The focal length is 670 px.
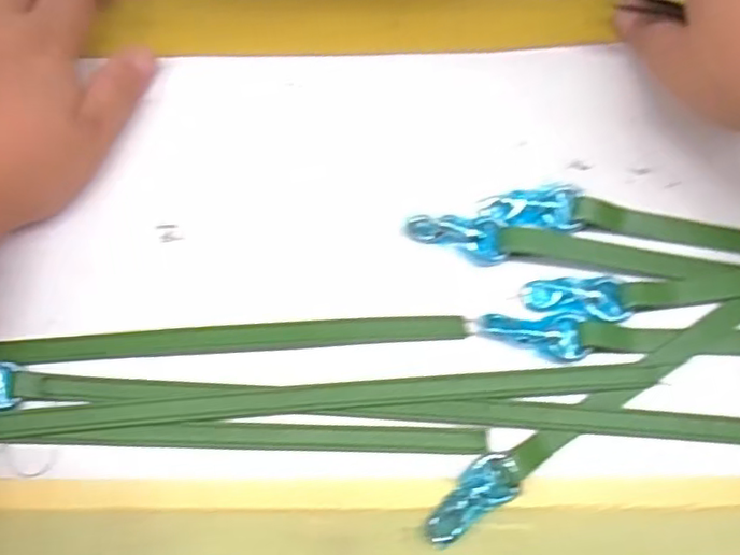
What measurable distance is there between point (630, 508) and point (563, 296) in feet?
0.34

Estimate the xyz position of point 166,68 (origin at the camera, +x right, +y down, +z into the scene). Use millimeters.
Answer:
(-108, -109, 354)

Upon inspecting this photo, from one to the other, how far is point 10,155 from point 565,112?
27.6 centimetres

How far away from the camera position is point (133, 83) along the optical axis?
340mm

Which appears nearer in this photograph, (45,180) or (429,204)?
(45,180)

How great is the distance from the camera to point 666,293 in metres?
0.34

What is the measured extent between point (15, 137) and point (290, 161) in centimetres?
13.3

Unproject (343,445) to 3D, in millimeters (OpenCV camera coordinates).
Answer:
(-13, 80, 312)

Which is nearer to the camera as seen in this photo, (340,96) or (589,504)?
(589,504)

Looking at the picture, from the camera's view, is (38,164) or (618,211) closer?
(38,164)

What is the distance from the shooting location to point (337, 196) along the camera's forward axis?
0.35 metres

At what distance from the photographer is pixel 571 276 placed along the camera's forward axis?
1.110 ft

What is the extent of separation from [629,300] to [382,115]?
157 mm

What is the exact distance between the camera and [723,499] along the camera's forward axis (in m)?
0.31

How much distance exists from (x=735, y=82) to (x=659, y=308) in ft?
0.34

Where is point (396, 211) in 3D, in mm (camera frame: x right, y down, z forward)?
(13, -34, 354)

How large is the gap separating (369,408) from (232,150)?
15.1cm

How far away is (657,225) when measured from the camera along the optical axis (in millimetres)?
356

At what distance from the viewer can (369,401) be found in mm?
312

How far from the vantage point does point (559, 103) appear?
0.36m

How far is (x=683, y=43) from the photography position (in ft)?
1.07
